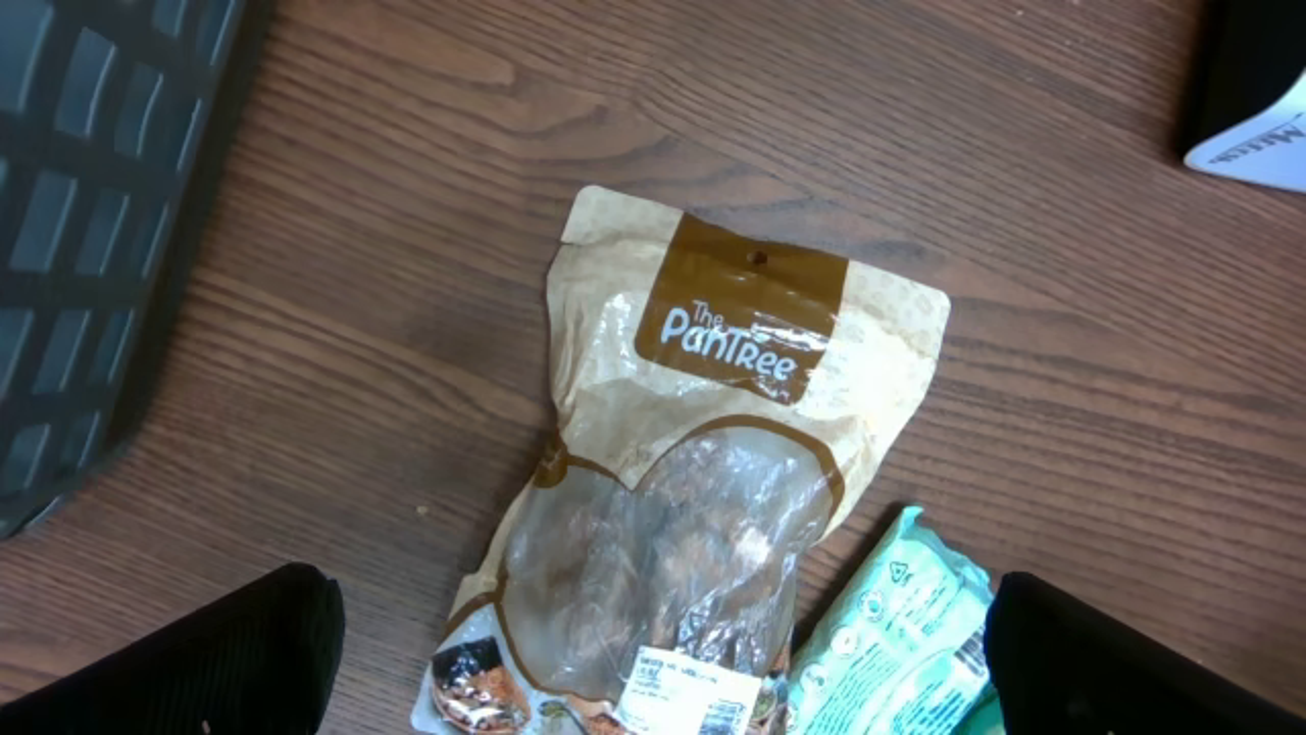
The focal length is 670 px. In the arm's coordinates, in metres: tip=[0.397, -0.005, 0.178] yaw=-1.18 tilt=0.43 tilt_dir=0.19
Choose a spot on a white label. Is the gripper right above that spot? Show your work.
White label: at (686, 697)
Where the gripper would land: (613, 446)
Gap right in the picture ≈ 0.029 m
Gap up in the picture ≈ -0.095 m
Picture right, in the arm's axes = (cos(yaw), sin(yaw)) = (cos(-1.18), sin(-1.18)) = (0.381, -0.925)
Picture up, in the arm's axes = (-sin(yaw), cos(yaw)) = (0.925, 0.381)
Move = gap right × picture right + gap up × picture up = 0.029 × (0.381, -0.925) + (-0.095) × (0.925, 0.381) = (-0.077, -0.063) m
New position = tip + move = (0.397, -0.005) + (-0.077, -0.063) = (0.320, -0.068) m
Distance to move = √((-0.077)² + (-0.063)²) = 0.099 m
Lined up (within 0.02 m)? 0.099 ≥ 0.02, so no
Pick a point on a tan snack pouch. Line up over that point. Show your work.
Tan snack pouch: at (745, 348)
Where the gripper would land: (613, 446)
Gap right in the picture ≈ 0.049 m
Gap up in the picture ≈ 0.036 m
Picture right, in the arm's axes = (cos(yaw), sin(yaw)) = (cos(-1.18), sin(-1.18)) = (0.381, -0.925)
Picture up, in the arm's axes = (-sin(yaw), cos(yaw)) = (0.925, 0.381)
Move = gap right × picture right + gap up × picture up = 0.049 × (0.381, -0.925) + 0.036 × (0.925, 0.381) = (0.052, -0.032) m
New position = tip + move = (0.397, -0.005) + (0.052, -0.032) = (0.449, -0.037) m
Distance to move = √(0.052² + (-0.032)²) = 0.061 m
Lined up before the move (within 0.02 m)? 0.061 ≥ 0.02, so no
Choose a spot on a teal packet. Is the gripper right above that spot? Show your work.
Teal packet: at (890, 672)
Where the gripper would land: (613, 446)
Gap right in the picture ≈ 0.115 m
Gap up in the picture ≈ -0.096 m
Picture right, in the arm's axes = (cos(yaw), sin(yaw)) = (cos(-1.18), sin(-1.18)) = (0.381, -0.925)
Picture up, in the arm's axes = (-sin(yaw), cos(yaw)) = (0.925, 0.381)
Move = gap right × picture right + gap up × picture up = 0.115 × (0.381, -0.925) + (-0.096) × (0.925, 0.381) = (-0.045, -0.143) m
New position = tip + move = (0.397, -0.005) + (-0.045, -0.143) = (0.352, -0.148) m
Distance to move = √((-0.045)² + (-0.143)²) = 0.150 m
Lined up (within 0.02 m)? 0.150 ≥ 0.02, so no
